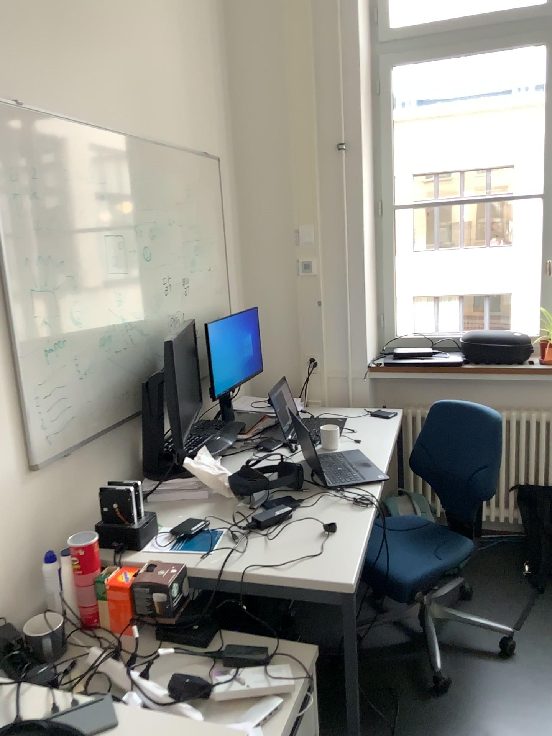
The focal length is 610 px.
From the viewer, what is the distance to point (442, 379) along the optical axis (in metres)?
3.20

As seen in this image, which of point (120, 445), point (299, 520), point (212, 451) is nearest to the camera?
point (299, 520)

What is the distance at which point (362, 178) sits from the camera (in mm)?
3096

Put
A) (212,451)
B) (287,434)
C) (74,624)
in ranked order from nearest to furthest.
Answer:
(74,624)
(212,451)
(287,434)

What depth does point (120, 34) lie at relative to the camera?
84.5 inches

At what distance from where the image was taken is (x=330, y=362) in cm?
318

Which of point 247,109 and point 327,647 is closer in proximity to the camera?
point 327,647

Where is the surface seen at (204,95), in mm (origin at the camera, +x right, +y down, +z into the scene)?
(-327, -1227, 2824)

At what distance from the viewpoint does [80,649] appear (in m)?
1.54

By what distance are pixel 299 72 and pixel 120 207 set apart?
1400mm

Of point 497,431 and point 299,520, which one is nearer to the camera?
point 299,520

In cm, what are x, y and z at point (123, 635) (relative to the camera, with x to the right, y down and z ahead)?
(-40, 73, 161)

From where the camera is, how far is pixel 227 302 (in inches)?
122

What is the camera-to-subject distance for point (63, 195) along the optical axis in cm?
184

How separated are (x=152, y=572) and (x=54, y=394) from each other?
23.7 inches

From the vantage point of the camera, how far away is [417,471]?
2.63 metres

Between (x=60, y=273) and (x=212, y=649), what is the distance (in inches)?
44.9

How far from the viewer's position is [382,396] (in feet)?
10.9

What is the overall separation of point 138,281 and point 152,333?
221 millimetres

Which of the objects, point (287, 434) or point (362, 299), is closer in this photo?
point (287, 434)

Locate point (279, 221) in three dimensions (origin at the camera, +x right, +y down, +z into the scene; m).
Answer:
(0.02, -0.72, 3.18)

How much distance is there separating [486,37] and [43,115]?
2279 mm

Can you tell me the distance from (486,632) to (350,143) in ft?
7.44
